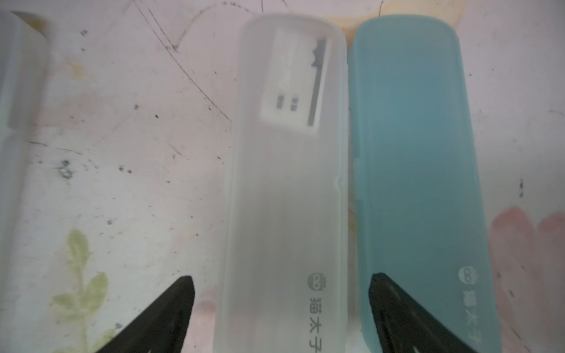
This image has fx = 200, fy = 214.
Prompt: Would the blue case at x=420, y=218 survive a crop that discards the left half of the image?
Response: yes

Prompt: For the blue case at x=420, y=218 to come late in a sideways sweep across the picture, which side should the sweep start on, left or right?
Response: left

